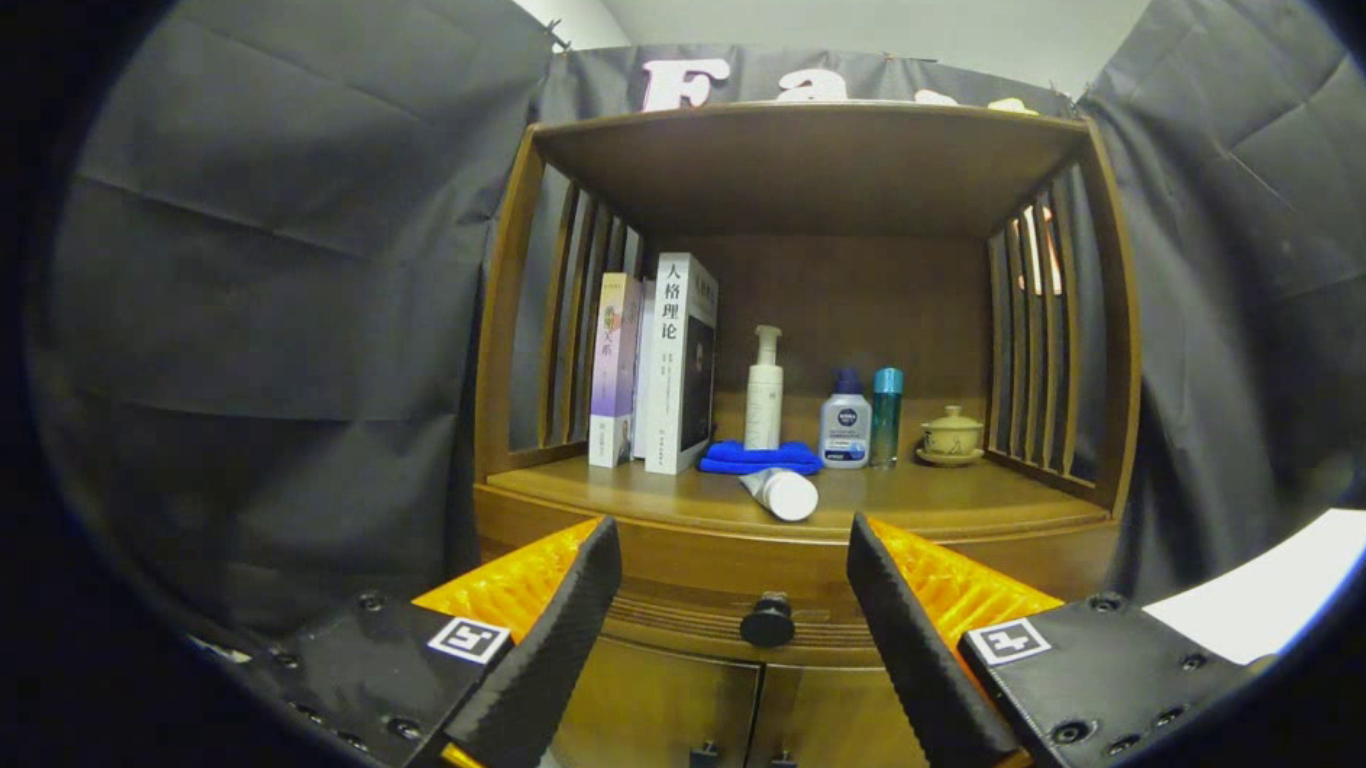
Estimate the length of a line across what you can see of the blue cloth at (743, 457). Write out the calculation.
True span ~ 13.0 cm
Endpoints: (701, 457), (817, 457)
Span in the image = 817 - 701 = 116 px
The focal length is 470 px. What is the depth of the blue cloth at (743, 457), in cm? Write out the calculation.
Distance = focal length * true span / span in the image = 470 * 13.0 / 116 = 52.7 cm
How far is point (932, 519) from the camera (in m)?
0.336
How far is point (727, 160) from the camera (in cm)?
48.5
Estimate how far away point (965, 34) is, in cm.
190.3
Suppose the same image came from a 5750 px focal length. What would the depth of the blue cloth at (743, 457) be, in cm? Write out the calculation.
Distance = focal length * true span / span in the image = 5750 * 13.0 / 116 = 644.4 cm
